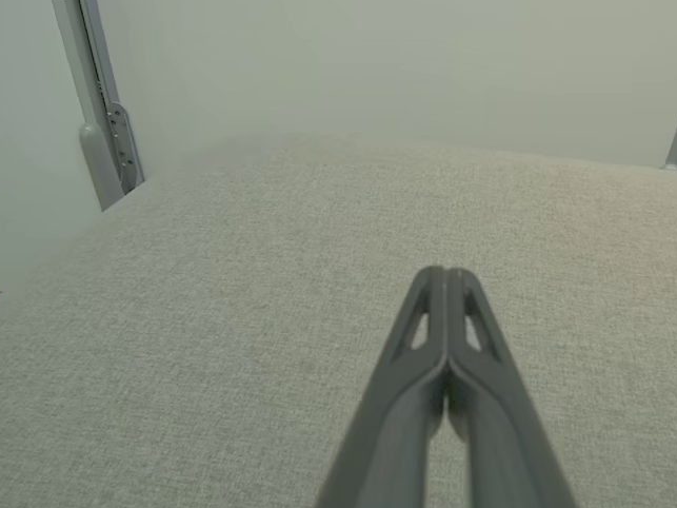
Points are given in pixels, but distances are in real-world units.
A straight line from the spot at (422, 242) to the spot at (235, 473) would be 19 centimeters long.
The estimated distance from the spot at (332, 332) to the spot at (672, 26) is 75 centimeters.
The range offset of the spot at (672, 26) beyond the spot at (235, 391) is 43 centimeters.
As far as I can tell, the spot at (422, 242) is 35 centimeters from the camera.
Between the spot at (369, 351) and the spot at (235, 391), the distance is 7 centimeters.
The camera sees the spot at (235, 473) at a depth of 23 centimeters.
